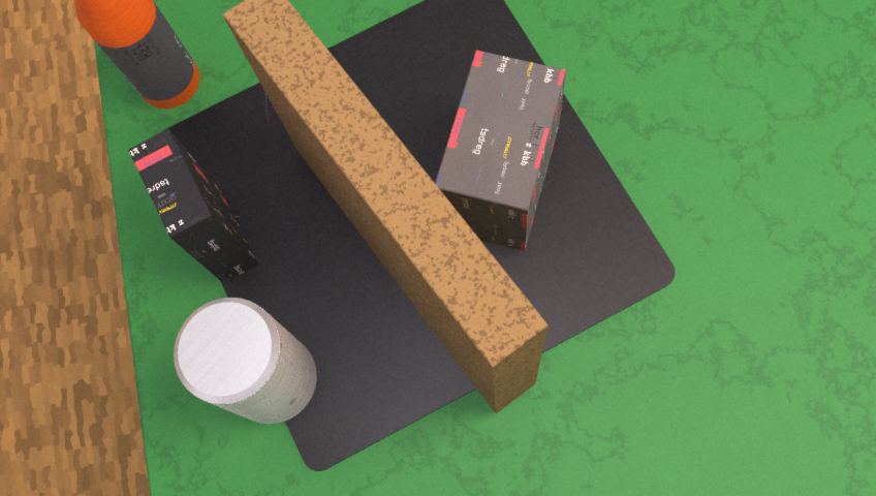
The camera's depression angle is 72 deg.
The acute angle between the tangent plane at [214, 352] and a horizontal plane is 0 deg.
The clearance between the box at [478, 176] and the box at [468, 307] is 0.6 in.
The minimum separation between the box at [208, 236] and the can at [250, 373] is 2.1 in.
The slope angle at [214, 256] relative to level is 90 deg.
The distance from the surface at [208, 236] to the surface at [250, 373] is 4.4 in.
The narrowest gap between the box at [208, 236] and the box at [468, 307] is 2.7 in.
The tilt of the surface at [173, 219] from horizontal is 0 deg.
